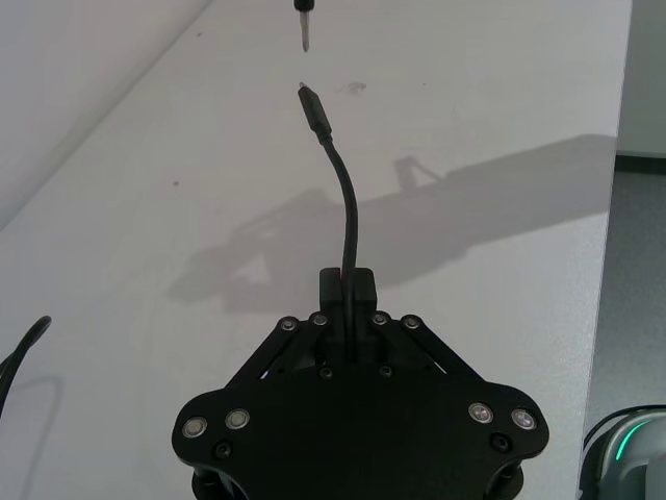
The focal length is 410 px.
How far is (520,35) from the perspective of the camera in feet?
1.17

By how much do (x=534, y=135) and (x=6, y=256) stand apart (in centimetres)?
47.3

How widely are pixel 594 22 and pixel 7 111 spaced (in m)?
0.56

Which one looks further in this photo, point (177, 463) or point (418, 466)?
point (177, 463)

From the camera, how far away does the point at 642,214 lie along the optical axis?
3.907 feet

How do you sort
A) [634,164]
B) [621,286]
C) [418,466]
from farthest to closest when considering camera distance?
[634,164]
[621,286]
[418,466]

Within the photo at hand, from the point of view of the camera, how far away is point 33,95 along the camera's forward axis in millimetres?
436

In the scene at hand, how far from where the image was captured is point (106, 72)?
50.4cm

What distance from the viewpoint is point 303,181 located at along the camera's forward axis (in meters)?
0.33

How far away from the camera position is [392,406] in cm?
10.3

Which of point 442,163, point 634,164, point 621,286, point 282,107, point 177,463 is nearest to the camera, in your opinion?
point 177,463

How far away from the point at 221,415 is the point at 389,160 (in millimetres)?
251

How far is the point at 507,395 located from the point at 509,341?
118 mm

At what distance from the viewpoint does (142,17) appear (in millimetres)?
529

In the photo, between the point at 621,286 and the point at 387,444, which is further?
the point at 621,286

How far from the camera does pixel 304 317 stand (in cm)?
25.8

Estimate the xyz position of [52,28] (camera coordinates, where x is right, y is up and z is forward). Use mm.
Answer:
(-302, 242, 436)

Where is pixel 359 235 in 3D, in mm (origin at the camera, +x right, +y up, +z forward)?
(18, 13, 282)

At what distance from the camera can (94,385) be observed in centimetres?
27.4

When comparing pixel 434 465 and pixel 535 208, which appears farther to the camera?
pixel 535 208

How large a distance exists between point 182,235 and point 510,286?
247mm

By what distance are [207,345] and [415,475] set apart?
206 mm

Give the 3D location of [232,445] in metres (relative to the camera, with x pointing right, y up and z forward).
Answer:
(-0.023, -0.044, 0.095)
